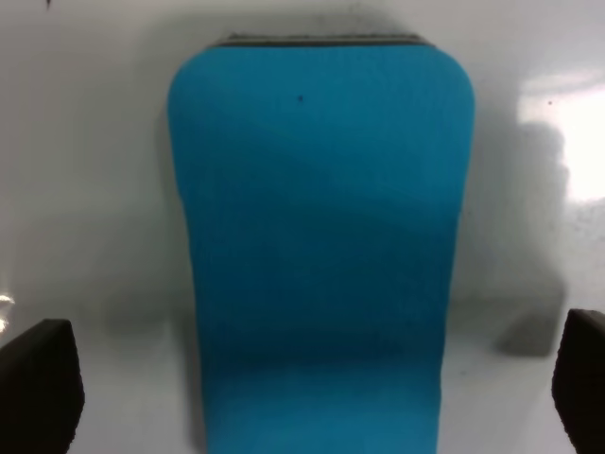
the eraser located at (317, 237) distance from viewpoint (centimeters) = 11.6
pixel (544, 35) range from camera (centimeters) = 12.0
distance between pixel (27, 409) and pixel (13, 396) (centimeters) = 0.6
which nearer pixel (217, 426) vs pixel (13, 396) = pixel (13, 396)
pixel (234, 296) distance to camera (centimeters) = 12.0
